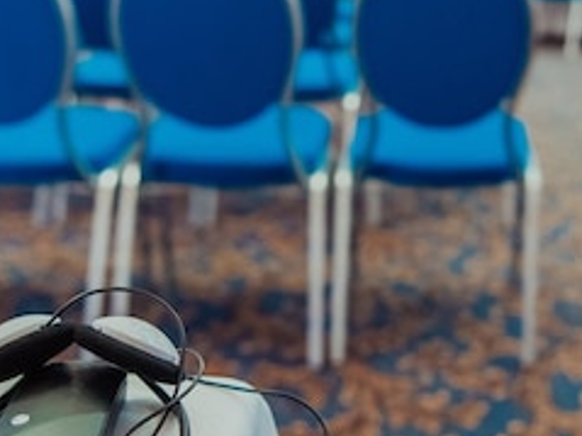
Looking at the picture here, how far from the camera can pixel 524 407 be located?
7.82 ft

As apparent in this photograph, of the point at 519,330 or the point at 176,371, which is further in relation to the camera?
the point at 519,330

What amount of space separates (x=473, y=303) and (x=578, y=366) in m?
0.48

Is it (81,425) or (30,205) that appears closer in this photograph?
(81,425)

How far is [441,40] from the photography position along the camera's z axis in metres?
2.37

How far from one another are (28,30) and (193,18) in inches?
14.2

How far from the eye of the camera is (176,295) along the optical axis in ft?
10.2

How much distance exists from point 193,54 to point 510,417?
1059mm

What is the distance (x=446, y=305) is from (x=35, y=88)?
4.03 feet

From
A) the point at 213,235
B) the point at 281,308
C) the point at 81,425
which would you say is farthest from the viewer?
the point at 213,235

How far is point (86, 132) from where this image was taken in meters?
2.78

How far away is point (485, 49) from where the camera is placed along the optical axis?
7.78ft

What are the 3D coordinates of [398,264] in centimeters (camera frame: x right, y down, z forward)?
(33, 14, 331)

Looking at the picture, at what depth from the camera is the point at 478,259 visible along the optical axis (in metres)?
3.34

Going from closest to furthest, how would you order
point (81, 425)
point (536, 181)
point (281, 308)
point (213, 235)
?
point (81, 425) → point (536, 181) → point (281, 308) → point (213, 235)

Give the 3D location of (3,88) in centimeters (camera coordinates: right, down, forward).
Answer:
(-64, -29, 252)

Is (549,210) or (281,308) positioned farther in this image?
(549,210)

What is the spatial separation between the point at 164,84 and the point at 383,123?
613 millimetres

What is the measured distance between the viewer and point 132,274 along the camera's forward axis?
332 centimetres

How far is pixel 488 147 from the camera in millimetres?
2592

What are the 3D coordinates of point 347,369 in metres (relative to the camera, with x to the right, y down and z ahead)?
(0.14, 0.36, 2.62)

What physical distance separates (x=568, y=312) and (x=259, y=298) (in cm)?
86

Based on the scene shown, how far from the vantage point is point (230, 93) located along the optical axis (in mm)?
2464
